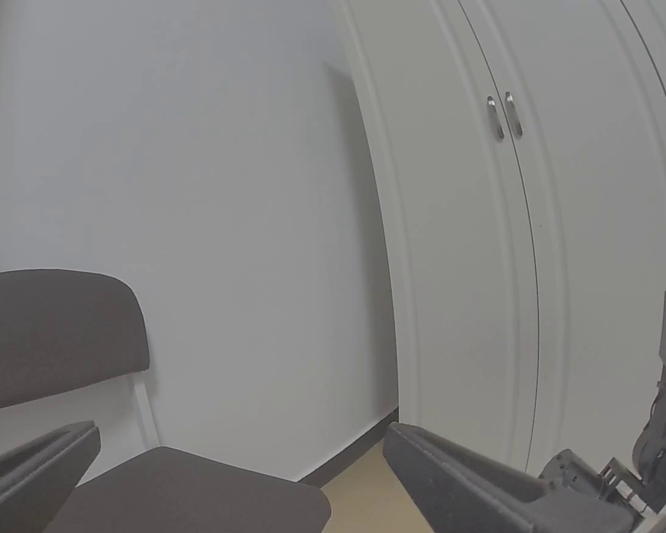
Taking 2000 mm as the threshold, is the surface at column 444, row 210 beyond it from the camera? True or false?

false

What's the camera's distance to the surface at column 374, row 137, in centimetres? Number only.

94.1

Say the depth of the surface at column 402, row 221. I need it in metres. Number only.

0.922

